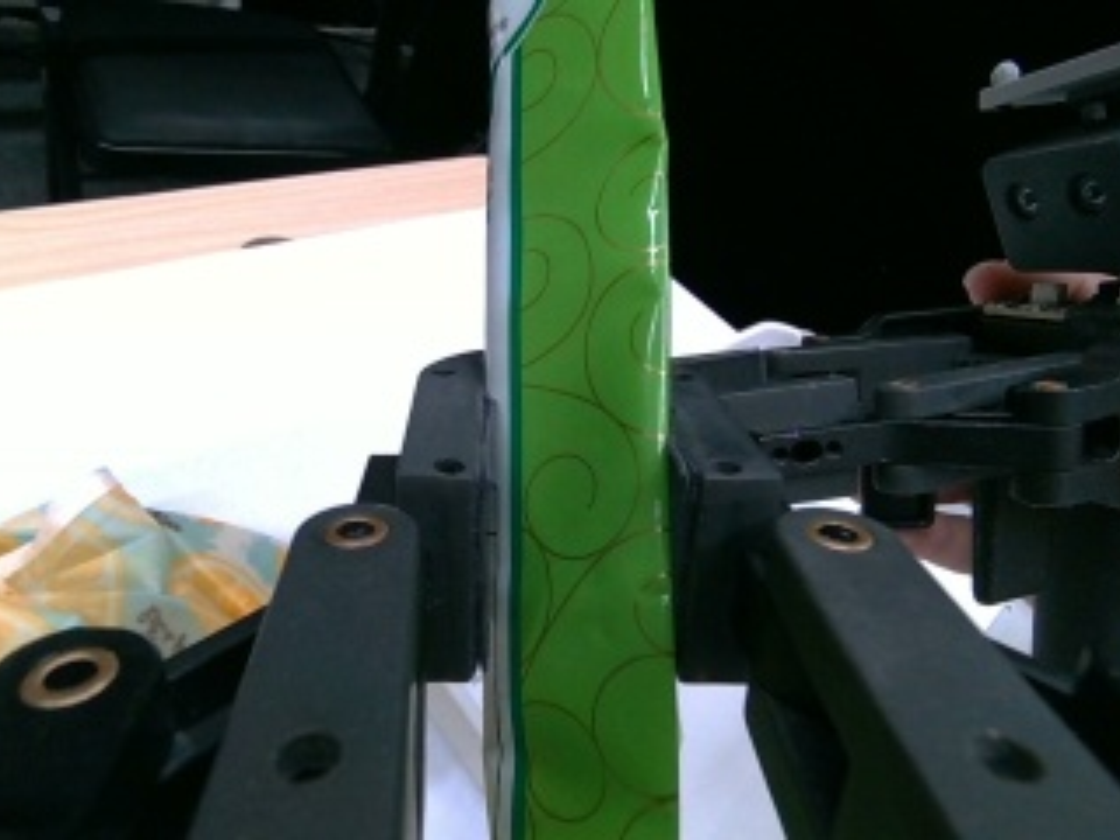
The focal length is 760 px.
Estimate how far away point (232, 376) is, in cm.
34.7
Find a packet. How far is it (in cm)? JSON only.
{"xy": [579, 351], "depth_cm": 8.8}
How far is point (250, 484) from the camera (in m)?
0.308
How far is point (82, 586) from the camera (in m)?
0.190
